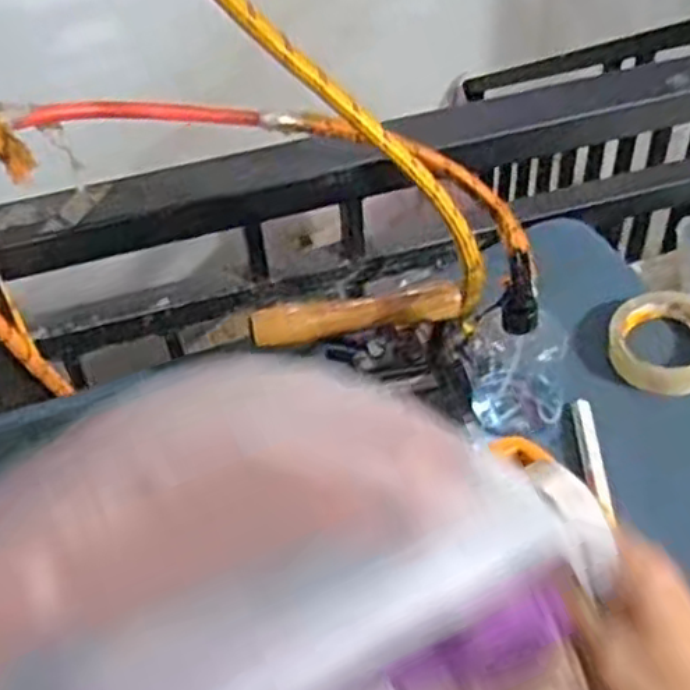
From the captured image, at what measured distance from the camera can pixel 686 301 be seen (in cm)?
79.2

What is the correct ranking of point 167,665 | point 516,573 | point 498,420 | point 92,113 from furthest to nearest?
point 498,420 > point 92,113 > point 516,573 > point 167,665

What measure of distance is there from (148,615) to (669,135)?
1.467m

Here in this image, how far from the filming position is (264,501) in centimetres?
33.1

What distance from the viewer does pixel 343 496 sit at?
13.00 inches

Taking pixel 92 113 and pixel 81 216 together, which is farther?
pixel 81 216

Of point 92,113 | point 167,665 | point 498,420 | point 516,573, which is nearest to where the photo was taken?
point 167,665

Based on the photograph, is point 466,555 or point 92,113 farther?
point 92,113

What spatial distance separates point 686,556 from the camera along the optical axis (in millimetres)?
720

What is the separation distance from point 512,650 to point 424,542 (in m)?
0.055

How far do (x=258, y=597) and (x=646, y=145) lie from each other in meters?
1.483

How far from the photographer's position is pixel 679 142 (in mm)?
1534

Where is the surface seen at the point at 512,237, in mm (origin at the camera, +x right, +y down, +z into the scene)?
(142, -91, 745)

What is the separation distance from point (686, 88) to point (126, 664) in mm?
1440

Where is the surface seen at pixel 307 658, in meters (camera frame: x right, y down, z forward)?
(-0.014, 0.113, 0.323)

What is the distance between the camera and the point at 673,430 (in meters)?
0.747

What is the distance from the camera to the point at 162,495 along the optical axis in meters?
0.329

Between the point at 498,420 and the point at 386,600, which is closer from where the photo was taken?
the point at 386,600

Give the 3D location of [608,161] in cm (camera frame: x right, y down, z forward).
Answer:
(51.5, -36.0, 170.9)

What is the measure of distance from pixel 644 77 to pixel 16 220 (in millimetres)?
1231

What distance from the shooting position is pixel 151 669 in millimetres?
315

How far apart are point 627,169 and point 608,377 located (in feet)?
3.318

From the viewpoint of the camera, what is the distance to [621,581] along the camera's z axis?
36.3 centimetres
